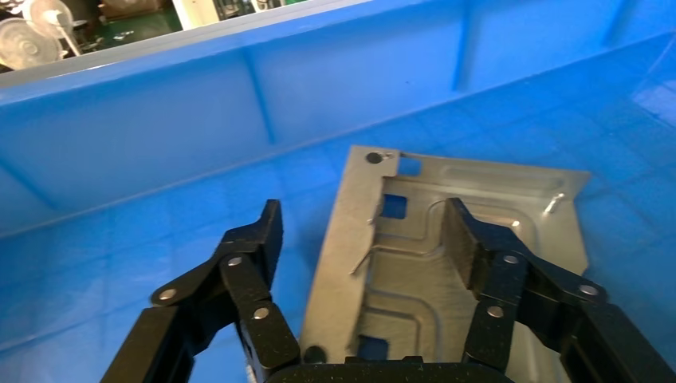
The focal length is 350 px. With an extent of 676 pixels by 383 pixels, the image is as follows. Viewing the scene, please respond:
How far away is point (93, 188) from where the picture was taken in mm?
223

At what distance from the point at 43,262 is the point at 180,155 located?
0.343 ft

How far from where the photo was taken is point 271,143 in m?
0.246

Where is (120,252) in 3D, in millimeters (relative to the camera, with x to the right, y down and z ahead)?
(-134, 35, 211)

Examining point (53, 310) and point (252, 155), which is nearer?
point (53, 310)

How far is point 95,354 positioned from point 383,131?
0.224m

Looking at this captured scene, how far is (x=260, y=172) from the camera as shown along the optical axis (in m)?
0.245

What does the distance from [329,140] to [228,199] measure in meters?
0.086

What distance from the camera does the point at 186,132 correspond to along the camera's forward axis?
21.7cm

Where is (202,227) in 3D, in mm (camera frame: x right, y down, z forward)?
(-86, 20, 219)

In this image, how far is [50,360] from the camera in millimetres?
173

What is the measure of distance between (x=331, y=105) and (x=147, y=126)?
11.6cm

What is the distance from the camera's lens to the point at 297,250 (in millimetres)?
203

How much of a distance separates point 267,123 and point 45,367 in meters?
0.177

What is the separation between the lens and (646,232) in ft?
0.643

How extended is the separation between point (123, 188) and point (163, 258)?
0.210 ft

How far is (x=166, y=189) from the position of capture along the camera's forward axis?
242mm

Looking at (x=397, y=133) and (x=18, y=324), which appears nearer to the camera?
(x=18, y=324)

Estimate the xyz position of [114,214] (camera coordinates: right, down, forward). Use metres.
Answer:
(-0.151, 0.012, 0.231)

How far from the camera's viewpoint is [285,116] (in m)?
0.234
